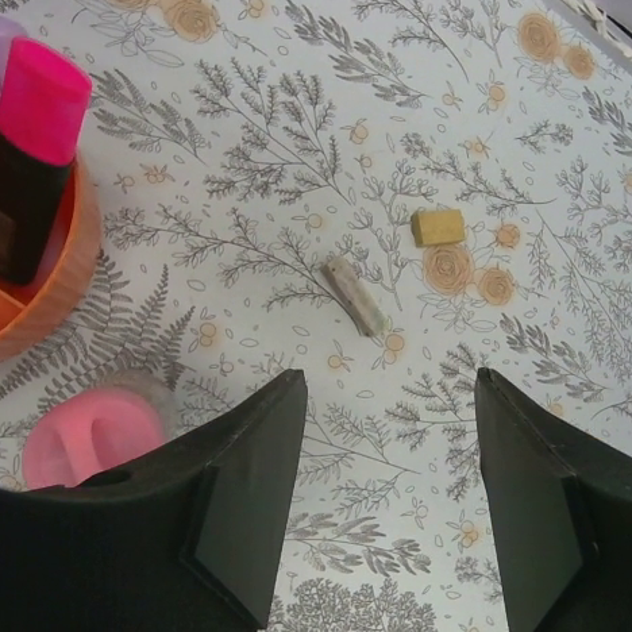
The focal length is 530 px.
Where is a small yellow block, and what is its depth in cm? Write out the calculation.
Position in the image: (435, 227)
Endpoints: (412, 229), (463, 227)
Span in pixels = sqrt((463 - 412)^2 + (229 - 227)^2) = 51 px
Physical span: about 3.5 cm
Distance = focal length * physical span / span in pixels = 530 * 3.5 / 51 = 36.4 cm
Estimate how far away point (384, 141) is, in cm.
35.7
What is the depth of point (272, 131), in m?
0.330
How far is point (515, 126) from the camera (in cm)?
39.7
